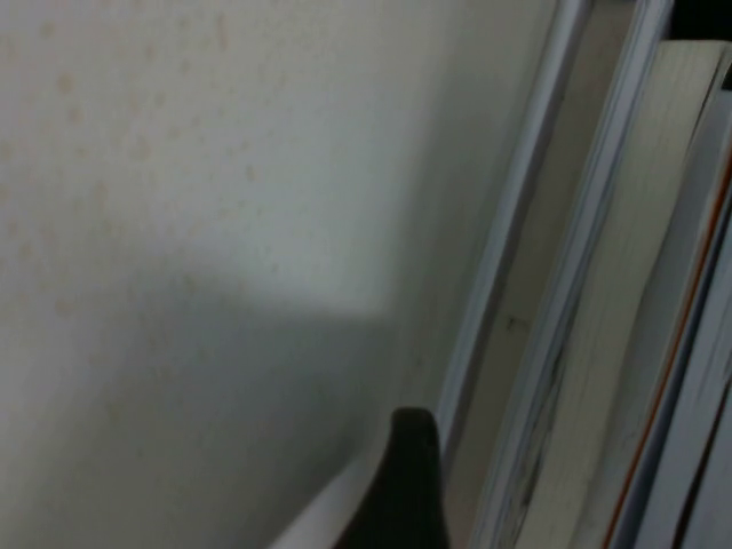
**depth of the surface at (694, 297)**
Roughly 0.143 metres from the viewpoint.

